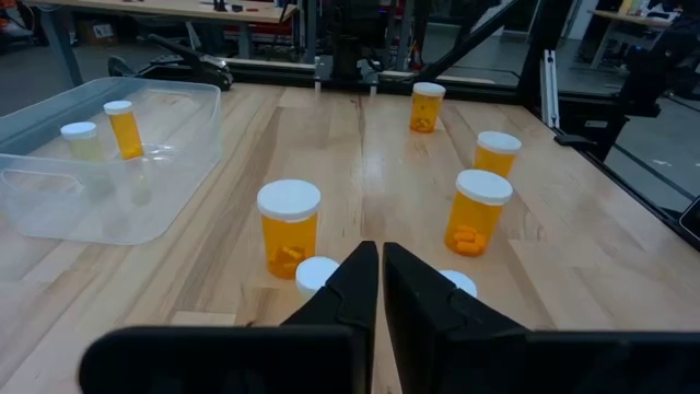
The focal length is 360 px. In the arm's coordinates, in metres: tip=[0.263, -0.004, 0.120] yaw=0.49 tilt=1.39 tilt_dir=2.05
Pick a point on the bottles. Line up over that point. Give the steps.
Bottles: pixel (290, 223)
Where the gripper would land: below the image
Offset right in the image: about -0.049 m
Offset up in the image: about 0.125 m
Image right, in the arm's axes = (cos(yaw), sin(yaw)) = (cos(0.49), sin(0.49)) = (0.882, 0.471)
Image up, in the arm's axes = (-sin(yaw), cos(yaw)) = (-0.471, 0.882)
Move = offset right * image right + offset up * image up = -0.049 * (0.882, 0.471) + 0.125 * (-0.471, 0.882) = (-0.102, 0.087) m
Goal = tip + move = (0.263, -0.004) + (-0.102, 0.087) = (0.161, 0.083) m
Distance to move = sqrt((-0.102)^2 + 0.087^2) = 0.134 m
Already lined up (within 0.02 m)? 0.134 >= 0.02, so no
